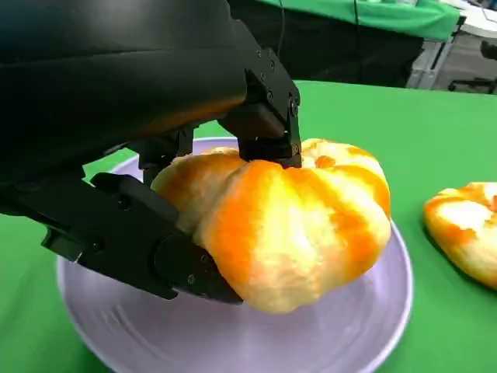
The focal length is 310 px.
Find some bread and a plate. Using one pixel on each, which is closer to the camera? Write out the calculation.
Bread: at (299, 225), depth: about 10.7 cm
Plate: at (326, 343), depth: about 15.0 cm
Comparison: 10.7 < 15.0
Closer: bread
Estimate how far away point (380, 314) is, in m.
0.160
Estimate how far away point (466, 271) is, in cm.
19.2
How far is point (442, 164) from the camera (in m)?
0.308
